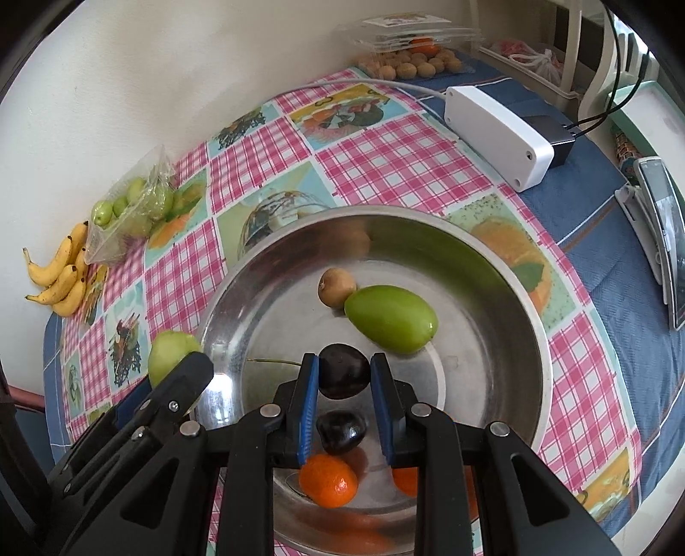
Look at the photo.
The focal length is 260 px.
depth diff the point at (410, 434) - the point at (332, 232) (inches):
-4.2
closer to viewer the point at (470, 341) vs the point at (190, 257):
point at (470, 341)
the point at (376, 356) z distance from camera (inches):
4.6
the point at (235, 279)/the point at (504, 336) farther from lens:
point at (235, 279)
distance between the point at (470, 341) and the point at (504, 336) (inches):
0.9
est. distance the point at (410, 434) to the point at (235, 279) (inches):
6.1
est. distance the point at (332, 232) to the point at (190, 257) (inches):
6.6
